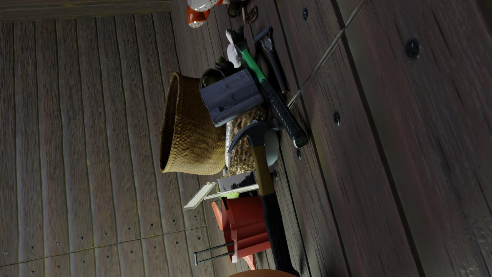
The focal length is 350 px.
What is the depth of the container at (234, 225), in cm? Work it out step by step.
Edges: (258, 196), (195, 264)
True size across the view ≈ 23.3 cm
Size in the image = √((258 - 195)² + (264 - 196)²) = 93 px
Depth = focal length × true size / size in the image = 350 × 23.3 / 93 = 87.7 cm
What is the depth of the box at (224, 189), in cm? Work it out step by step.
Edges: (183, 206), (258, 184)
True size across the view ≈ 17.2 cm
Size in the image = √((258 - 183)² + (206 - 184)²) = 78 px
Depth = focal length × true size / size in the image = 350 × 17.2 / 78 = 77.2 cm
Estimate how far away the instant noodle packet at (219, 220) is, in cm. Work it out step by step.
Edges: (211, 204), (255, 268)
True size across the view ≈ 23.9 cm
Size in the image = √((255 - 211)² + (268 - 204)²) = 78 px
Depth = focal length × true size / size in the image = 350 × 23.9 / 78 = 107.2 cm
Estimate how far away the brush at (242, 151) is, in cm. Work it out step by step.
Edges: (248, 110), (244, 172)
True size across the view ≈ 15.1 cm
Size in the image = √((248 - 244)² + (172 - 110)²) = 62 px
Depth = focal length × true size / size in the image = 350 × 15.1 / 62 = 85.2 cm
